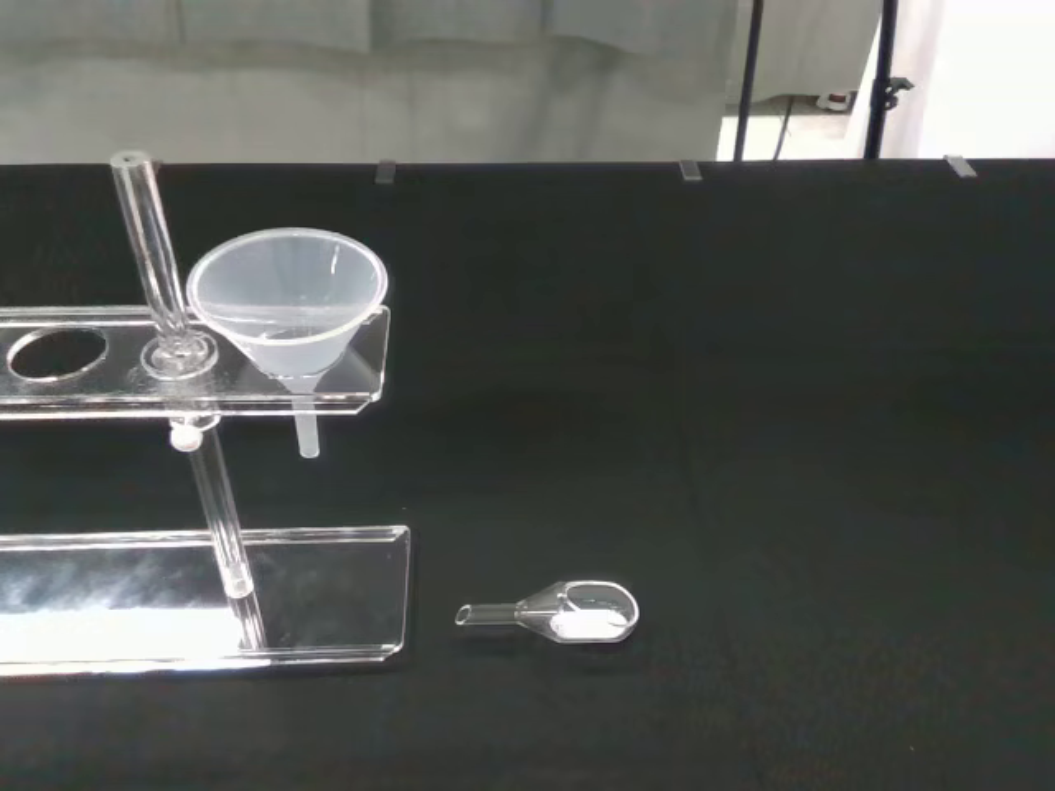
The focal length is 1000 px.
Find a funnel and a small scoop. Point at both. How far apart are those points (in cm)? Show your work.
Funnel: pixel (287, 292), depth ~ 49.3 cm
Small scoop: pixel (587, 610), depth ~ 59.2 cm
Difference across the image ~ 23.3 cm
Depth difference = 59.2 - 49.3 = 9.9 cm
Total distance = sqrt(difference across the image**2 + depth difference**2) = sqrt(23.3**2 + 9.9**2) = 25.3 cm
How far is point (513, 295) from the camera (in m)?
0.852
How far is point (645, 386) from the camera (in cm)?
76.4
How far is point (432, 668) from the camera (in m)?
0.569
